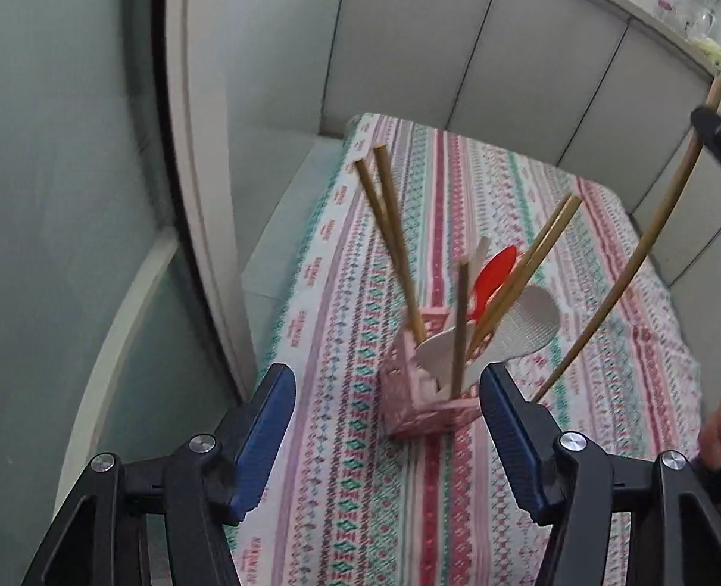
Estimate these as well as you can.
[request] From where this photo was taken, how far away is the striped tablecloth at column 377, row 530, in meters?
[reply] 0.252
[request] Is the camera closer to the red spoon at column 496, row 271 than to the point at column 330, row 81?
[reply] yes
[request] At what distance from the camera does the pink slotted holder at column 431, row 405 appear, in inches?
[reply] 8.7
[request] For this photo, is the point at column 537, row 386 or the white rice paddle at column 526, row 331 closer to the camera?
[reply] white rice paddle at column 526, row 331
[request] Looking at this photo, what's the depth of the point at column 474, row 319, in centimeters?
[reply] 25.4
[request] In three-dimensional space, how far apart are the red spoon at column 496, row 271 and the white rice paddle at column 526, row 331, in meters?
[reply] 0.051
